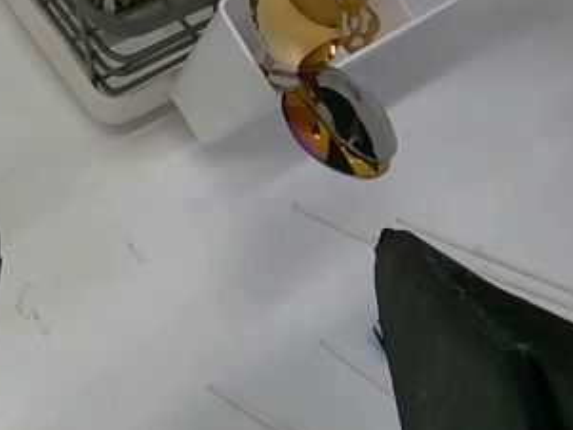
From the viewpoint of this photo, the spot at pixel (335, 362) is 16.8 inches away.
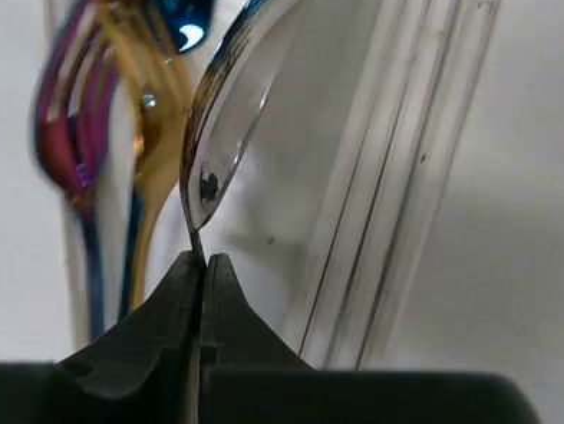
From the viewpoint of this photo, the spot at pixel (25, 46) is 6.1 inches away.
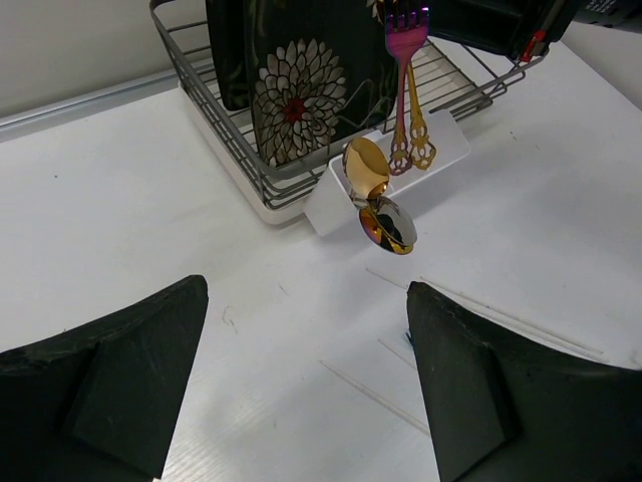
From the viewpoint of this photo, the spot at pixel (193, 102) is 17.9 inches away.
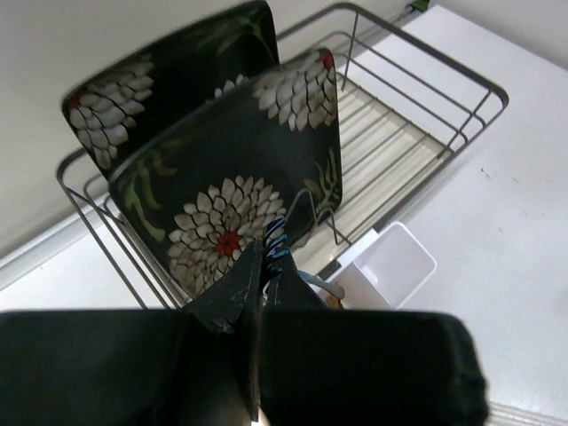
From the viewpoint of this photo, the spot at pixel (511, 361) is 14.5 inches away.
